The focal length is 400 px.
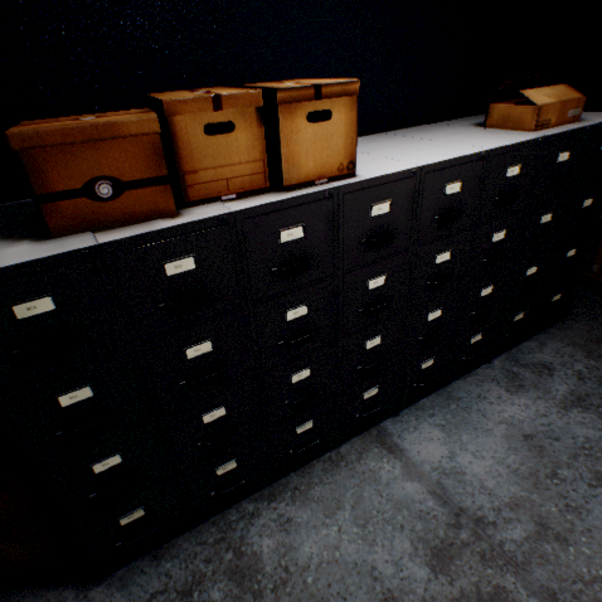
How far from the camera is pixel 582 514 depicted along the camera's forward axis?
1.74m

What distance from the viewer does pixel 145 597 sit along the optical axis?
1.51m

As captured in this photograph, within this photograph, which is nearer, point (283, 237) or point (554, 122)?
point (283, 237)

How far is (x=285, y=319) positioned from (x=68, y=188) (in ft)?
2.67

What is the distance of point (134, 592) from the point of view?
1527mm

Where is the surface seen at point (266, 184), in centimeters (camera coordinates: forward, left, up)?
(136, 12, 39)

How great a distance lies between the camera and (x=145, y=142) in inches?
43.0

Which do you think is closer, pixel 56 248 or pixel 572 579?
pixel 56 248

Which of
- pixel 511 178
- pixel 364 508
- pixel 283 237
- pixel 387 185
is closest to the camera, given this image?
pixel 283 237

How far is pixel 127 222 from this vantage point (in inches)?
45.9

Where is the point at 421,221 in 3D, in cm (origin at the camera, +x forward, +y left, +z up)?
(170, -50, 34)

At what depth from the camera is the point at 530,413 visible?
2.22m

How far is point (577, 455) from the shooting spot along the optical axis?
6.52 feet

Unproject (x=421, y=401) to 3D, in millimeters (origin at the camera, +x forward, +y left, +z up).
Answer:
(2334, -685, -572)

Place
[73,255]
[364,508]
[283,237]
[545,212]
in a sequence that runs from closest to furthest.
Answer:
[73,255] → [283,237] → [364,508] → [545,212]

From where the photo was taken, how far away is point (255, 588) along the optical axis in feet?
5.01

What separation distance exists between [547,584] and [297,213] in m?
1.64

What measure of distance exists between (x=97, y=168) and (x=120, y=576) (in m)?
1.56

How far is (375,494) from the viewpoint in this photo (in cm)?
185

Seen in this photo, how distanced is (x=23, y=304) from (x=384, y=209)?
1.22 m

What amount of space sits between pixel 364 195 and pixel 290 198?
316 millimetres

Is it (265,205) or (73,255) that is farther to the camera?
(265,205)

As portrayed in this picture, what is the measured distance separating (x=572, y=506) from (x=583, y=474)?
210 mm
